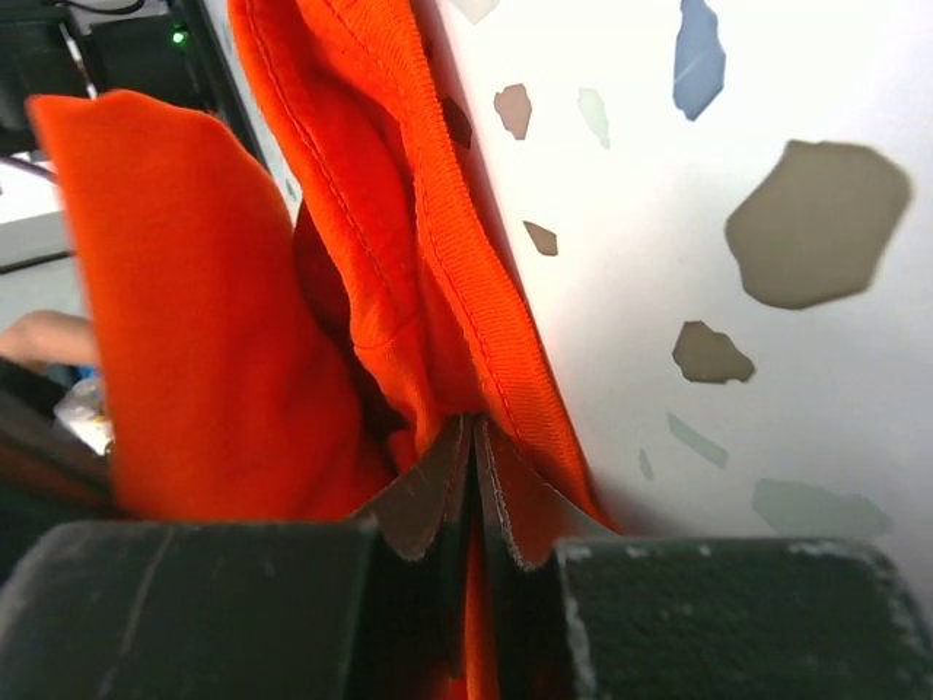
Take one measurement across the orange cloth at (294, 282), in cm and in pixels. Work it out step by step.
Real size ≈ 7.6 cm
Edges: (95, 326), (486, 240)
Size in pixels = √((486 - 95)² + (326 - 240)²) = 400 px
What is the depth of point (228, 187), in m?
0.134
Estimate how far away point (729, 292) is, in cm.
6.3
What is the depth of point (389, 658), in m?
0.039
